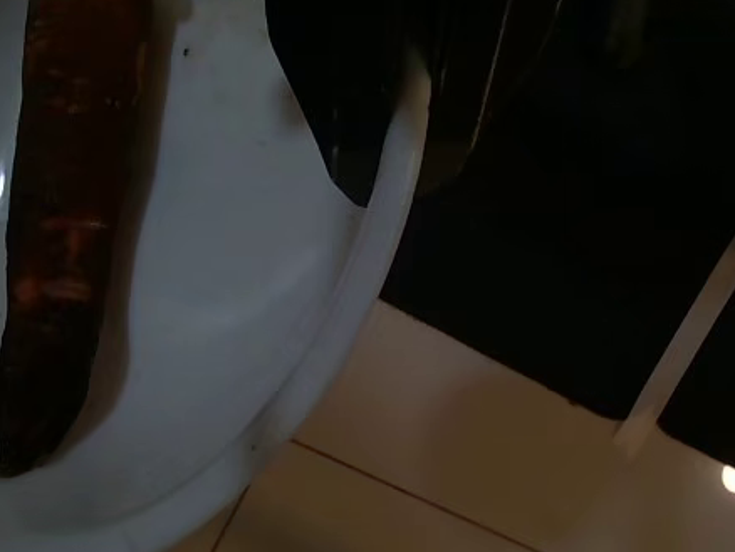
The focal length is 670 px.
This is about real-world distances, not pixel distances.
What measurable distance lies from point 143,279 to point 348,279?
0.07 meters

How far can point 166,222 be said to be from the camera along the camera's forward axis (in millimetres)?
137

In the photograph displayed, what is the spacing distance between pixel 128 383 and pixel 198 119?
56 millimetres

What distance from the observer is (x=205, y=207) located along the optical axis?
0.437ft

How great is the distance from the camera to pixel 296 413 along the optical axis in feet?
0.26

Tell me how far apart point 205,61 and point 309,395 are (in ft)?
0.29

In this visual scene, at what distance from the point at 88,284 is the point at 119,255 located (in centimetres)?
1.0

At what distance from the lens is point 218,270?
0.424ft

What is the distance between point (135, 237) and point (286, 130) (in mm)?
41

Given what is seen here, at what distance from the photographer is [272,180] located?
0.414 ft

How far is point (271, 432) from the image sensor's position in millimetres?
80

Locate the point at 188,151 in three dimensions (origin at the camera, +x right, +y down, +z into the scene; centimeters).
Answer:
(-3.7, -2.6, 13.7)

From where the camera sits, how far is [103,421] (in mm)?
129

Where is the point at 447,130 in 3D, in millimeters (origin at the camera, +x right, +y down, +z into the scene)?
(9, -17, 76)

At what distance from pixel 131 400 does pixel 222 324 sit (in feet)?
0.08

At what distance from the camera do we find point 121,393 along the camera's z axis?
0.13 metres

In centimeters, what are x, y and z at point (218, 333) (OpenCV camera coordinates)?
(-2.8, 1.1, 12.4)

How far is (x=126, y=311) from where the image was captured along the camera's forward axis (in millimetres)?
137
